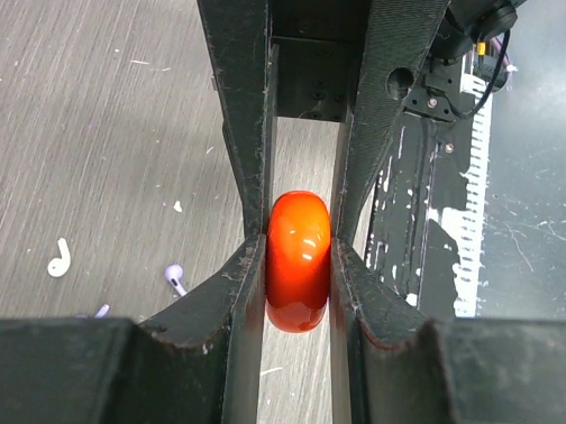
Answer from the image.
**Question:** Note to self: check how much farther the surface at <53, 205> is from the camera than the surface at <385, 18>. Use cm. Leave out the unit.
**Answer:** 28.1

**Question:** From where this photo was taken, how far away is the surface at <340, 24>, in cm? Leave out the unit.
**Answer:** 14.3

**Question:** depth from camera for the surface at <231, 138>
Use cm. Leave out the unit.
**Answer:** 14.2

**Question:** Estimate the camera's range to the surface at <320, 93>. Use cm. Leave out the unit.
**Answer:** 17.6

